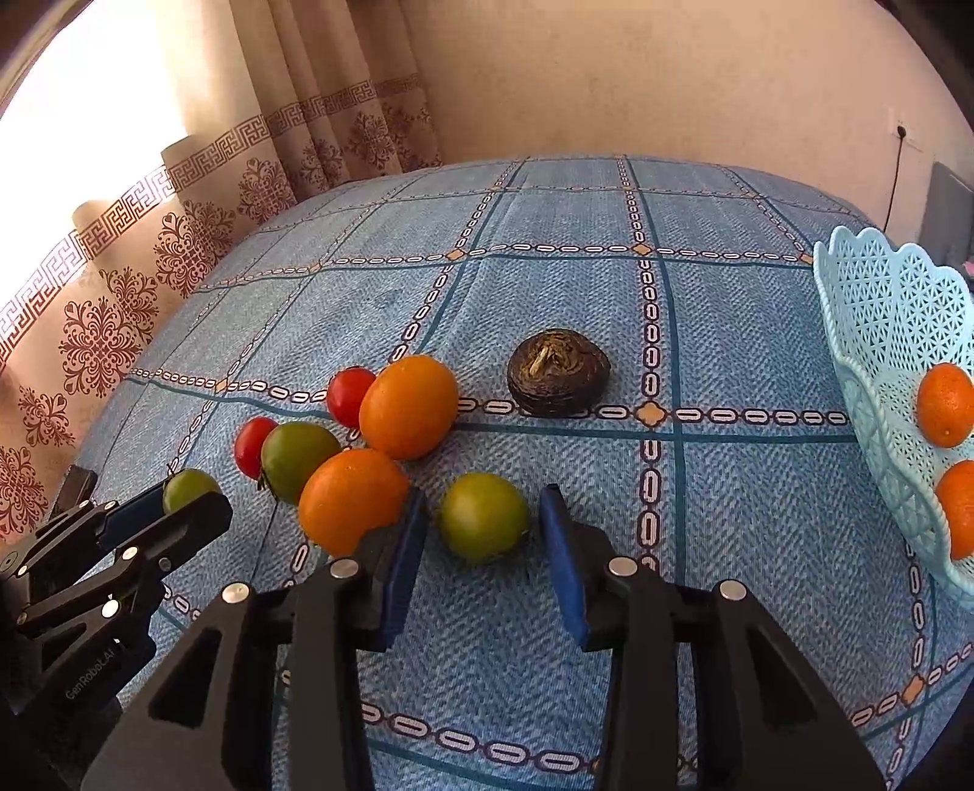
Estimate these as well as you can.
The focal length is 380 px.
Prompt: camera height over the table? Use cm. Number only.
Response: 12.3

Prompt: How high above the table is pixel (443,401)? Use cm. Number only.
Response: 2.0

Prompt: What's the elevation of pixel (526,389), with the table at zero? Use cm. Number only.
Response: 1.5

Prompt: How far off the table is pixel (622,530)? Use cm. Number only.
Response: 0.0

